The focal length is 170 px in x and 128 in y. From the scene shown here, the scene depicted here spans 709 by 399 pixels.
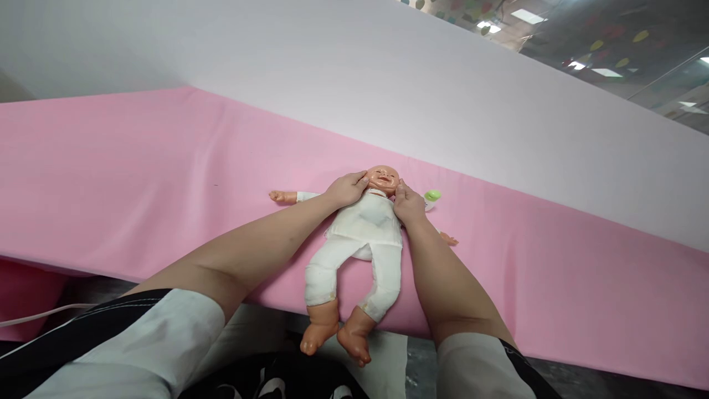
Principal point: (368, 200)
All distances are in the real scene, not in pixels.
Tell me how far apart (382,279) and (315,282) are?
0.108 meters

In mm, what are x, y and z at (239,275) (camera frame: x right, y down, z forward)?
(-166, 128, 222)

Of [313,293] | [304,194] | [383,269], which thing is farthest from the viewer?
[304,194]

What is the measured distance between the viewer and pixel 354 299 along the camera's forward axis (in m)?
0.300

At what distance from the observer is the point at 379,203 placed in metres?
0.403

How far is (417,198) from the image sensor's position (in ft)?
1.322

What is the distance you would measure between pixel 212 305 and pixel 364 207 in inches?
11.24

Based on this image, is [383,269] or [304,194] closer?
[383,269]

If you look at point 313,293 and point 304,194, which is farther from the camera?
point 304,194

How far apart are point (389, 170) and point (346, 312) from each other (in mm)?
401

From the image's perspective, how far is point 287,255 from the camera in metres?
0.294

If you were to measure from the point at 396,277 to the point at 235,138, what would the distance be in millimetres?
686

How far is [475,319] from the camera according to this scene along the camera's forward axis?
25.6 cm

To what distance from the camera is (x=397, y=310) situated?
313 mm

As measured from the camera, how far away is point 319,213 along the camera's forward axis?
338mm

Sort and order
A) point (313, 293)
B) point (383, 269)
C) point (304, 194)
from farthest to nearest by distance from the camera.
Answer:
point (304, 194) → point (383, 269) → point (313, 293)

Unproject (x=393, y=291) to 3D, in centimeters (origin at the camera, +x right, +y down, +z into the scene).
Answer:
(4.1, 19.6, 28.1)

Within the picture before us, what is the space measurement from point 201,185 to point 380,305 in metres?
0.488

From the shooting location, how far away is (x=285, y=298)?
0.929ft

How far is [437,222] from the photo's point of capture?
562mm

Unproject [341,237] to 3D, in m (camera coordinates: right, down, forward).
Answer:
(-0.051, 0.095, 0.334)

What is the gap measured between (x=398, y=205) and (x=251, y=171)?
1.312 feet
